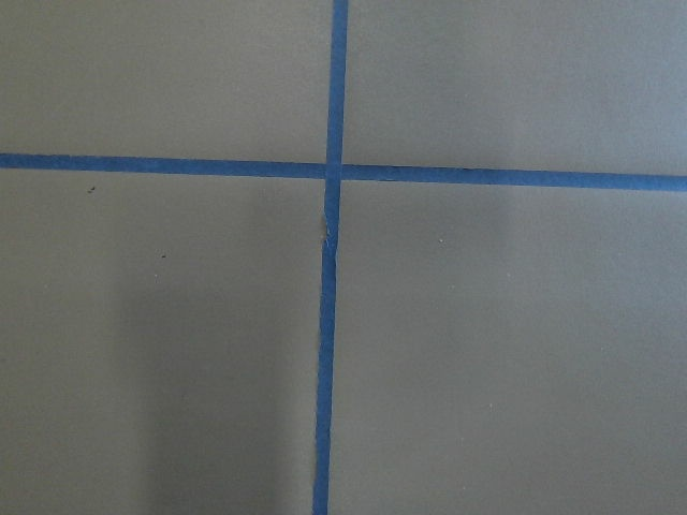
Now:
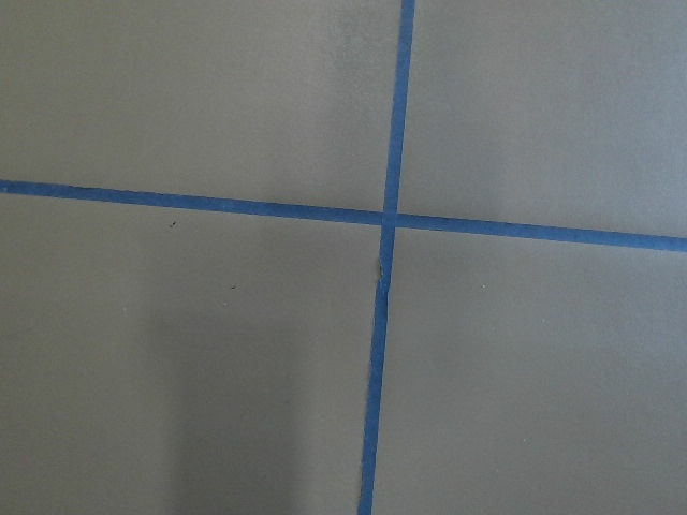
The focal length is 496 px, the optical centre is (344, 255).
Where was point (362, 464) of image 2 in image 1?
[316, 440]
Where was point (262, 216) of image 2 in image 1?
[191, 175]
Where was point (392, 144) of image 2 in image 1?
[332, 86]
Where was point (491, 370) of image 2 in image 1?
[452, 332]
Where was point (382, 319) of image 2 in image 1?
[331, 282]
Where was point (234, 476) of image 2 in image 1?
[178, 461]
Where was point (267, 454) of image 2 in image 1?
[213, 435]
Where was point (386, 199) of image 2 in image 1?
[329, 148]
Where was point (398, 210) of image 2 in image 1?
[343, 161]
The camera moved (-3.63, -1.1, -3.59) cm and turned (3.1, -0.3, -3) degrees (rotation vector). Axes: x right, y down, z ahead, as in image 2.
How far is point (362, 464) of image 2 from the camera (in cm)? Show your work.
Match in image 1: (316, 440)
Lens distortion: small
With the camera's turn undone = (316, 440) rotated by (-3.1, 0.3, 3) degrees = (307, 469)
Parallax in x = 307 - 362 = -55 px
Pixels from centre = 307 - 344 = -37 px
Depth = (focal length * move right - pixels from centre * move ahead) / parallax = (496 * (-3.63) - (-37) * (-3.59)) / (-55) = (-1800.48 - 132.83) / (-55) = -1933.31 / (-55) = 35.2 cm
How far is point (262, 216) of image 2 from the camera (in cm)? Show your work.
Match in image 1: (191, 175)
Lens distortion: small
With the camera's turn undone = (191, 175) rotated by (-3.1, 0.3, 3) degrees = (199, 195)
Parallax in x = 199 - 262 = -63 px
Pixels from centre = 199 - 344 = -145 px
Depth = (focal length * move right - pixels from centre * move ahead) / parallax = (496 * (-3.63) - (-145) * (-3.59)) / (-63) = (-1800.48 - 520.55) / (-63) = -2321.03 / (-63) = 36.8 cm
